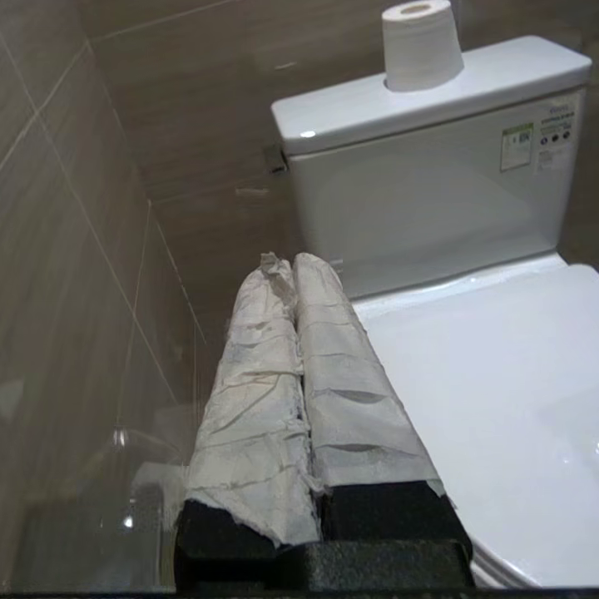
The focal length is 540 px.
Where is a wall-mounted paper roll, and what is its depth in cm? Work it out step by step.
Location: (423, 52)
Endpoints: (384, 52), (457, 37)
Apparent span = √((457 - 384)² + (52 - 37)²) = 75 px
True span ≈ 9.7 cm
Distance = focal length × true span / apparent span = 540 × 9.7 / 75 = 69.8 cm
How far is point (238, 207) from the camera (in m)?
1.069
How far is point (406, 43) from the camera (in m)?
0.722
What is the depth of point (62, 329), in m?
0.548
